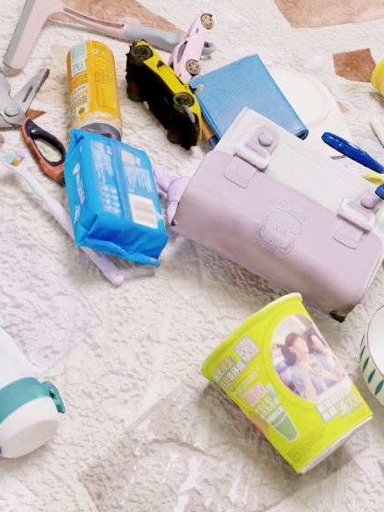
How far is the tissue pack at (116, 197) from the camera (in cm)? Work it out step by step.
Edges: (73, 129), (157, 265)
Real span: about 16.4 cm
Apparent span = sqrt((157 - 73)^2 + (265 - 129)^2) = 160 px
Focal length: about 820 px
Distance = focal length * real span / apparent span = 820 * 16.4 / 160 = 84.0 cm
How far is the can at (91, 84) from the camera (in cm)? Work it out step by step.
Edges: (91, 39), (97, 133)
Real span: about 10.9 cm
Apparent span = sqrt((97 - 91)^2 + (133 - 39)^2) = 94 px
Distance = focal length * real span / apparent span = 820 * 10.9 / 94 = 95.1 cm
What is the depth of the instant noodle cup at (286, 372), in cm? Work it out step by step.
Edges: (243, 321), (347, 440)
Real span: about 13.6 cm
Apparent span = sqrt((347 - 243)^2 + (440 - 321)^2) = 158 px
Distance = focal length * real span / apparent span = 820 * 13.6 / 158 = 70.6 cm
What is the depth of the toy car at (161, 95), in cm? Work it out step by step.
Edges: (127, 53), (205, 137)
Real span: about 13.5 cm
Apparent span = sqrt((205 - 127)^2 + (137 - 53)^2) = 115 px
Distance = focal length * real span / apparent span = 820 * 13.5 / 115 = 96.3 cm
